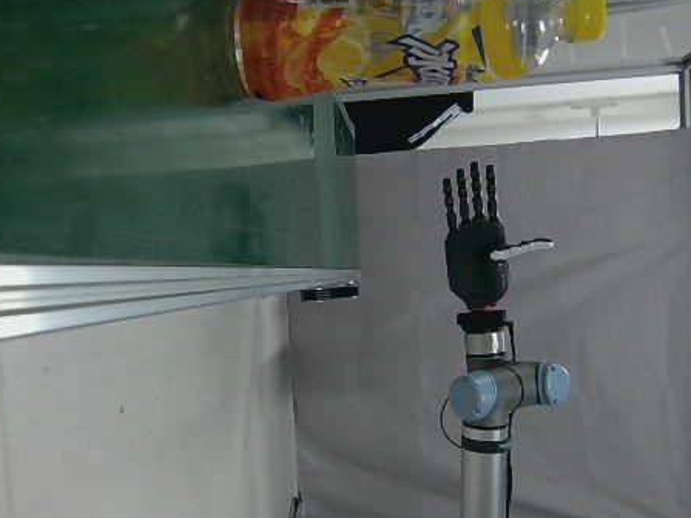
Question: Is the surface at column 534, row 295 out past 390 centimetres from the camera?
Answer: nope

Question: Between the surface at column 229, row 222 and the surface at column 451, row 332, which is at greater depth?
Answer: the surface at column 451, row 332

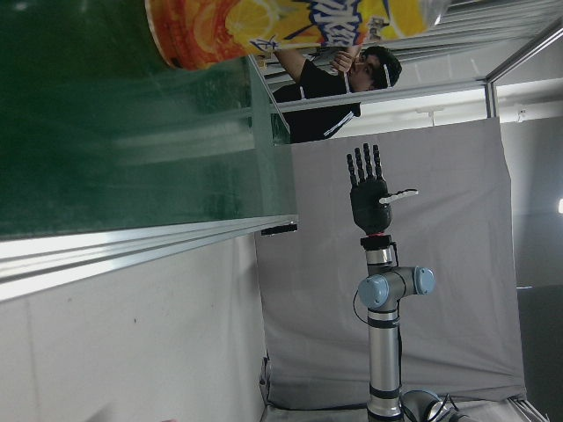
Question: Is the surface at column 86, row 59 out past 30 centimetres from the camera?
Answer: nope

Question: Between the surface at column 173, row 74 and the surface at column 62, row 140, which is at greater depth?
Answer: the surface at column 173, row 74

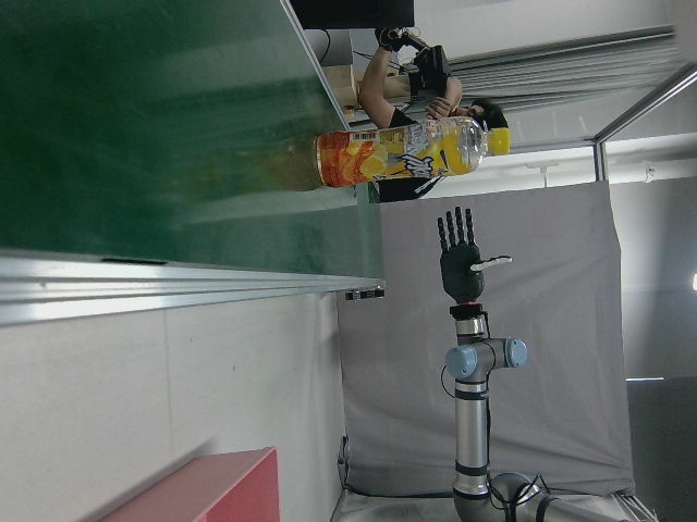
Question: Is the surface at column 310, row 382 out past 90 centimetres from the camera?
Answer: yep

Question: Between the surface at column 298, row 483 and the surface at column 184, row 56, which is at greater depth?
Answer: the surface at column 298, row 483

